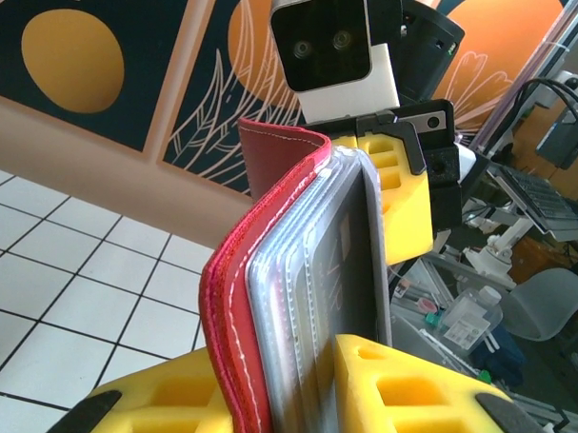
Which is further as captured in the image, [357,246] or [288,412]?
[357,246]

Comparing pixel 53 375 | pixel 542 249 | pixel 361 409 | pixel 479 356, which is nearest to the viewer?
pixel 361 409

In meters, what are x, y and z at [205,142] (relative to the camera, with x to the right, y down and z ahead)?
(-0.167, -0.148, 0.749)

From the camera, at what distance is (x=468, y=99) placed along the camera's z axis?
0.72m

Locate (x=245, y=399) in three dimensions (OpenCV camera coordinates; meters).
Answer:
(-0.007, 0.030, 0.062)

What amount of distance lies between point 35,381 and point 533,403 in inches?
35.06

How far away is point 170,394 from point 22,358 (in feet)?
1.58

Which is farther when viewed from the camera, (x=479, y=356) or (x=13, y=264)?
(x=479, y=356)

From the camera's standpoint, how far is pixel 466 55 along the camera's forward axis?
26.82 inches

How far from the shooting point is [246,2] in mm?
637

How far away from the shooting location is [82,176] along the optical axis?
2.533 feet

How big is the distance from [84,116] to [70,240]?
0.831 ft

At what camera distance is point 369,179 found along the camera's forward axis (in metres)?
0.11

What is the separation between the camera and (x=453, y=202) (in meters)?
0.20

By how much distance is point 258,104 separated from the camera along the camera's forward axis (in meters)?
0.72

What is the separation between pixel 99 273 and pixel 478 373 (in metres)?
0.77

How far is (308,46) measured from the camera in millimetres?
169

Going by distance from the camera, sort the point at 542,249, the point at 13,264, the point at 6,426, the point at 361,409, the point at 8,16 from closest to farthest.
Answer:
1. the point at 361,409
2. the point at 6,426
3. the point at 13,264
4. the point at 8,16
5. the point at 542,249

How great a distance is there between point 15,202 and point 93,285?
0.747ft

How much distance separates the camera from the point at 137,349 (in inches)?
20.06

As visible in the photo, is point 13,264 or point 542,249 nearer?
point 13,264

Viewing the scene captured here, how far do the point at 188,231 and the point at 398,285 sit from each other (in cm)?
54.2

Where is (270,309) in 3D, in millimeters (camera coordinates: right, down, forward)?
(-3, 16, 64)
